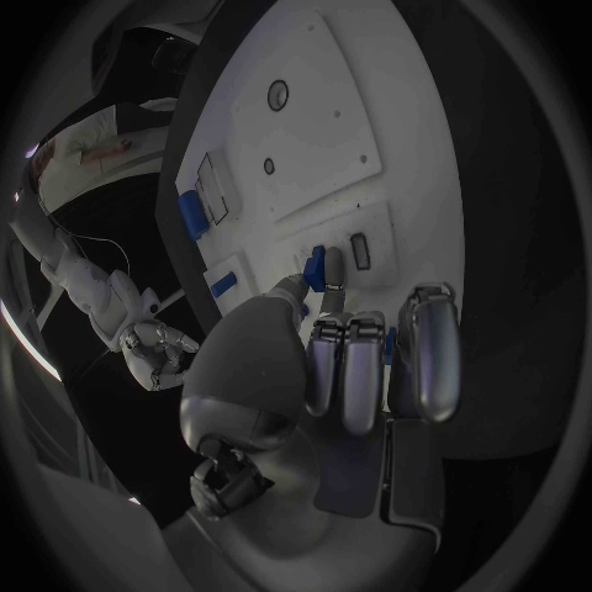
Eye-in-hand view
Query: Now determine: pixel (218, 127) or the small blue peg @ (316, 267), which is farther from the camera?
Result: Pixel (218, 127) lies farther out.
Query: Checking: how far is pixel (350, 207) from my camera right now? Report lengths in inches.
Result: Somewhere near 4.7 in.
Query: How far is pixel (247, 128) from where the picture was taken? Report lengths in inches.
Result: 5.0 in or so.
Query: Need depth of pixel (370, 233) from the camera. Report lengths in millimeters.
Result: It's about 111 mm away.
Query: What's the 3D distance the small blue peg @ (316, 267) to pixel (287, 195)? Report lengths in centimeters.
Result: It comes to 5.8 cm.
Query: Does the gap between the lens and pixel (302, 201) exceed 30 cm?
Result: No
